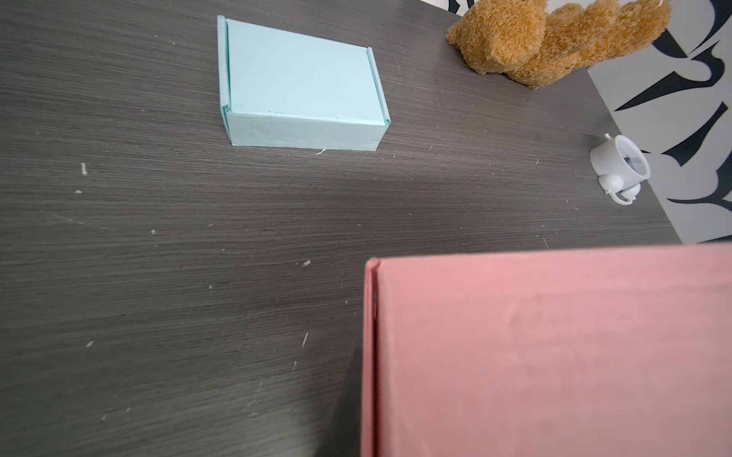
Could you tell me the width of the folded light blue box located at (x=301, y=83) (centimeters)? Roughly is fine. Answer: 15 cm, roughly.
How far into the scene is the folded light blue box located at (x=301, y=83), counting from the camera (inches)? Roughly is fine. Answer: Its depth is about 10 in.
